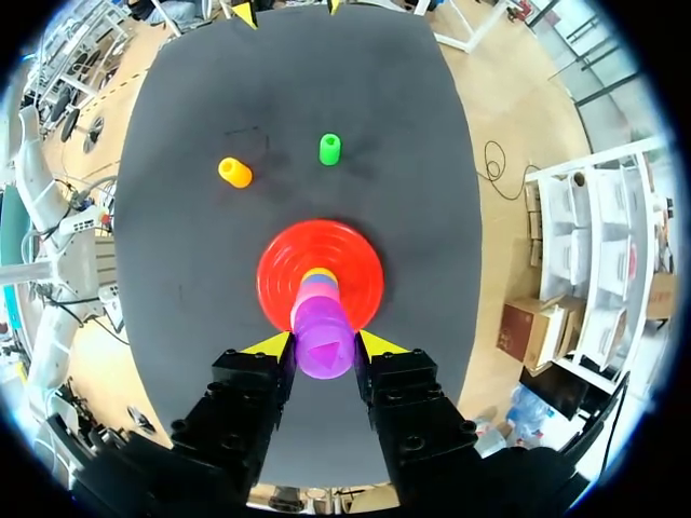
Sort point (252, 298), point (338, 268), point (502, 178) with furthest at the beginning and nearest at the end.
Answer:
point (502, 178), point (252, 298), point (338, 268)

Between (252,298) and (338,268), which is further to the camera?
(252,298)

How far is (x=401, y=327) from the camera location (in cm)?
32.0

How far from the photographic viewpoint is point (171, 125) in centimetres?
29.4

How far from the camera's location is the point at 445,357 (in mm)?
325

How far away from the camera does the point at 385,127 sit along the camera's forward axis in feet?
0.989

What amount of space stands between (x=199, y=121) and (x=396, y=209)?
1.184 feet

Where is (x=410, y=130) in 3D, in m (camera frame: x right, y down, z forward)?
(0.119, -0.189, 0.302)

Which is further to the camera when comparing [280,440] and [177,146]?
[280,440]

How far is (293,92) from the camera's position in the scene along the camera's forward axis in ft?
0.970

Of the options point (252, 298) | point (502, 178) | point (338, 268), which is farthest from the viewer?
point (502, 178)

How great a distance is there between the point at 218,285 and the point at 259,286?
0.079 m

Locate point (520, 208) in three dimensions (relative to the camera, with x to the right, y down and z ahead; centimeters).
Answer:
(121.4, -28.4, 108.9)

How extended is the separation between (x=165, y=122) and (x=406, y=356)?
1.643ft

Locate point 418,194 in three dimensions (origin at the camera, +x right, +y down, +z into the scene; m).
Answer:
(0.123, -0.084, 0.308)

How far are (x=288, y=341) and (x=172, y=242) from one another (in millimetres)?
319

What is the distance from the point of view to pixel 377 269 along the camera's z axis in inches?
11.39

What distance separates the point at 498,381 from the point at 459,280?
5.274 ft

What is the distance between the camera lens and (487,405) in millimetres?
1169

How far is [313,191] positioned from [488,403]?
195.5cm

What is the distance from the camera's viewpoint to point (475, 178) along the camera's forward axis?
306mm

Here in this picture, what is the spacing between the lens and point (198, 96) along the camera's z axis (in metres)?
0.291
